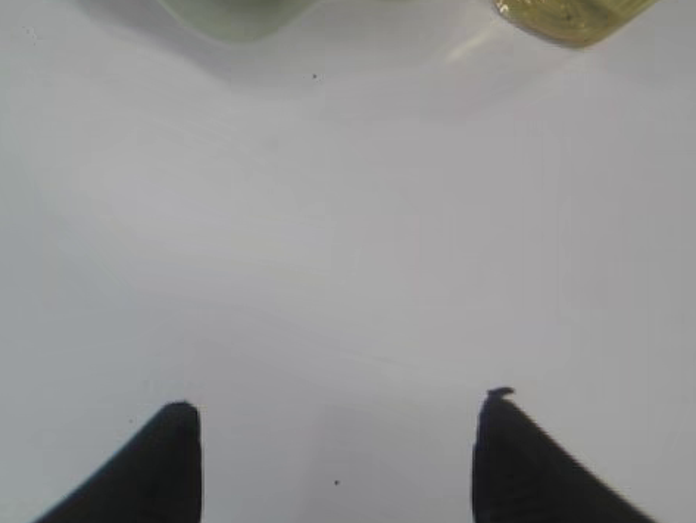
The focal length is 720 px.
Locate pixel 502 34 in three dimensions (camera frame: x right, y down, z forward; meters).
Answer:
(0.069, -0.101, 0.327)

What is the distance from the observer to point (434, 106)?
0.322m

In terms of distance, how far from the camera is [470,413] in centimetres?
31.6

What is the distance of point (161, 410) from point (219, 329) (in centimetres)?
4.1

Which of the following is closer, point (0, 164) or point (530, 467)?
point (530, 467)

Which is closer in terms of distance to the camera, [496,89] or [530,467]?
[530,467]

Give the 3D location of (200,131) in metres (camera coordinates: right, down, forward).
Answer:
(-0.063, -0.055, 0.307)

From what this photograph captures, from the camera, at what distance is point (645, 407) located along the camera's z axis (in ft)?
1.073

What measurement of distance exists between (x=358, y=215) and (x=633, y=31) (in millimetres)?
152

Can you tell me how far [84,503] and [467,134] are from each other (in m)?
0.266

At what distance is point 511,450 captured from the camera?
100 millimetres

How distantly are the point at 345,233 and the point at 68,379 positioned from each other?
130 mm

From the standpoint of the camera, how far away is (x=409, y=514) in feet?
1.019

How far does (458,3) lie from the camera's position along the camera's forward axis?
12.80 inches

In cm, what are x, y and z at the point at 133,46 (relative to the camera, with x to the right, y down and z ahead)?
(-9.1, -9.1, 30.5)

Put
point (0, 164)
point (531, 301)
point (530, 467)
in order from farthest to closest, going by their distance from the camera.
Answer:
point (531, 301)
point (0, 164)
point (530, 467)

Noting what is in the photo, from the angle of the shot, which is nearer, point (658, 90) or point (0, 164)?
point (0, 164)

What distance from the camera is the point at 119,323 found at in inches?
11.76

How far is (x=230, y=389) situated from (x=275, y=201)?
3.24 inches

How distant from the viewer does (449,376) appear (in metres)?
0.316

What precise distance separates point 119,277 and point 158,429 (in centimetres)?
20.7

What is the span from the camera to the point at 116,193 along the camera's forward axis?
0.988 feet

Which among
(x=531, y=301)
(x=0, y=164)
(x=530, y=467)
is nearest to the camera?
(x=530, y=467)
